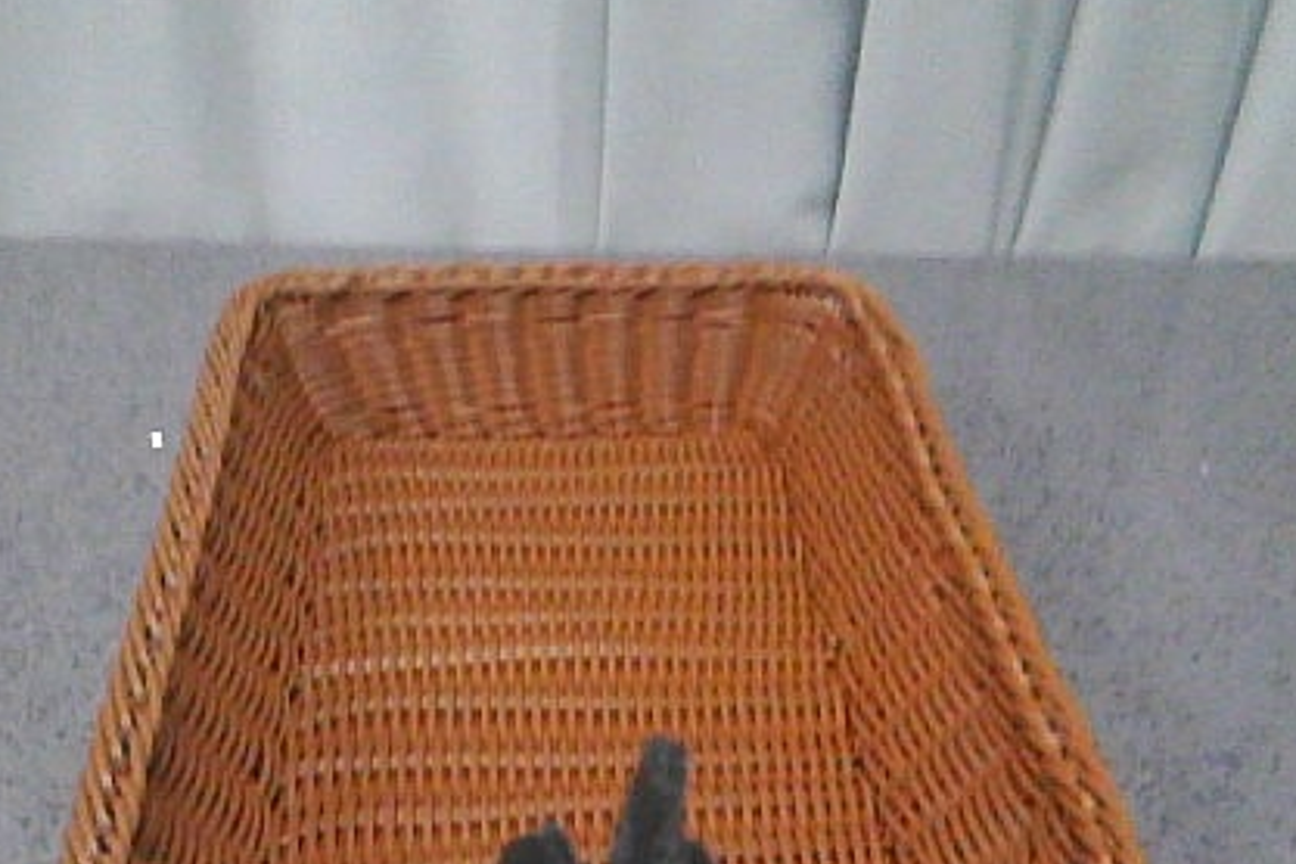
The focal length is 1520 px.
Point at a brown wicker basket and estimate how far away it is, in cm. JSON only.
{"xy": [505, 523], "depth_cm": 54.3}
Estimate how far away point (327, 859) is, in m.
0.415
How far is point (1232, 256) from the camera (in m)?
0.779
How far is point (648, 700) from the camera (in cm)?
47.1
